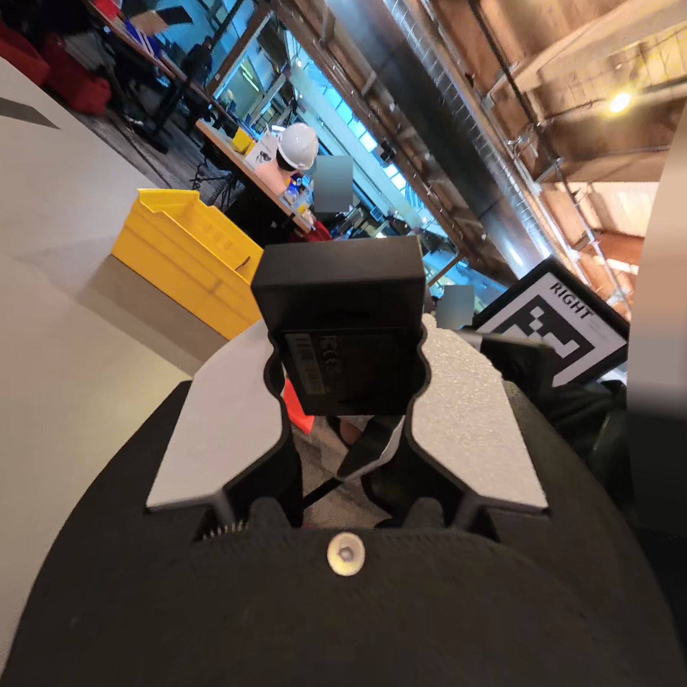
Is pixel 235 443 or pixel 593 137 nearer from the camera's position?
pixel 235 443

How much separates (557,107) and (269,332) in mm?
4855

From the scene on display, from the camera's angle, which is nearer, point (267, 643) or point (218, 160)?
point (267, 643)

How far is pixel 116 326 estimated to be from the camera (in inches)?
13.82

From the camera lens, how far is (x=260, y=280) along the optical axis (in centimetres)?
10.0

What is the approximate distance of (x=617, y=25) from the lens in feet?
6.819

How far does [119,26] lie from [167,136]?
1901 millimetres

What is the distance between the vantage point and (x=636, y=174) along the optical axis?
2.850 metres

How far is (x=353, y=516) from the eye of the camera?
1594 millimetres

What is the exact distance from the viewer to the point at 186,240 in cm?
41.9

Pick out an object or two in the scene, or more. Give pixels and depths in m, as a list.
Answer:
- grey table (54, 331): 0.292 m
- yellow bin (188, 253): 0.427 m
- switch (341, 320): 0.109 m

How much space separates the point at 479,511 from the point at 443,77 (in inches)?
172.15

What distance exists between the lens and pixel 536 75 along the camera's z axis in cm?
280.4

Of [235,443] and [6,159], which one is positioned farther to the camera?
[6,159]

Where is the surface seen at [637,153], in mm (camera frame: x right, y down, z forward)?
(2938, -1896, 3005)

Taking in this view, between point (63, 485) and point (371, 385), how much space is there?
0.781 ft

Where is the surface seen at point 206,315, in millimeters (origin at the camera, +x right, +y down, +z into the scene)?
(-210, -44, 475)

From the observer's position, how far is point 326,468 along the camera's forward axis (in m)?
1.693
